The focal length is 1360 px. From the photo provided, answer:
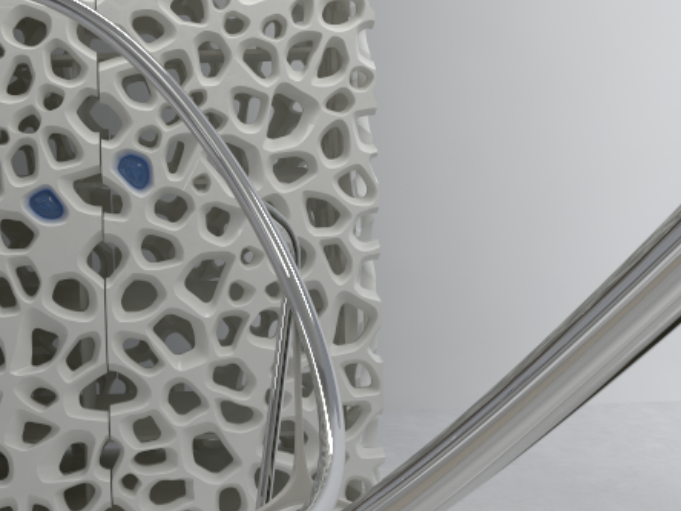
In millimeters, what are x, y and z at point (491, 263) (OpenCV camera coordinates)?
(792, 36, 7384)

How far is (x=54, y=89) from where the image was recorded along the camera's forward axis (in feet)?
15.7

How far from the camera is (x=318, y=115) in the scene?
490 centimetres

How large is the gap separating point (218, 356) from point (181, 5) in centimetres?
177

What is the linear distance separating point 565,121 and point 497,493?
7.67 feet

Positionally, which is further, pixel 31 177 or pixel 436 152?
pixel 436 152

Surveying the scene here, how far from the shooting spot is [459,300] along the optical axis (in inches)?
290

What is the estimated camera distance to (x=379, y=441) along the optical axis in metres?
6.72

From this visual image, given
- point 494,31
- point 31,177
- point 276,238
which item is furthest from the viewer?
point 494,31

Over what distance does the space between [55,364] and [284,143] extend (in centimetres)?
115

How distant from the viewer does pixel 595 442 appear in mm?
6686

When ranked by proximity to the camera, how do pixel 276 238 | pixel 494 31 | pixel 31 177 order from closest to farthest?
pixel 276 238 < pixel 31 177 < pixel 494 31

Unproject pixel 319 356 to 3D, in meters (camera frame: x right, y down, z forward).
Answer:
(-0.05, 0.25, 3.37)

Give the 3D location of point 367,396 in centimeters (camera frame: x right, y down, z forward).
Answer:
(9, 51, 503)

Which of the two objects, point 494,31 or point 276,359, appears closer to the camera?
point 276,359

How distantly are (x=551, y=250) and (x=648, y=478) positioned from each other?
167 cm

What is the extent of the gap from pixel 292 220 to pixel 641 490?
202cm

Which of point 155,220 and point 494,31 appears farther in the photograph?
point 494,31

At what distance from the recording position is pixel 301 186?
4918mm

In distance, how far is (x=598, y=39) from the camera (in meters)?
7.34

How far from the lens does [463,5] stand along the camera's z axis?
23.7ft

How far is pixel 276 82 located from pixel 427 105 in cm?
248

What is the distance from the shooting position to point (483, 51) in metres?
7.26
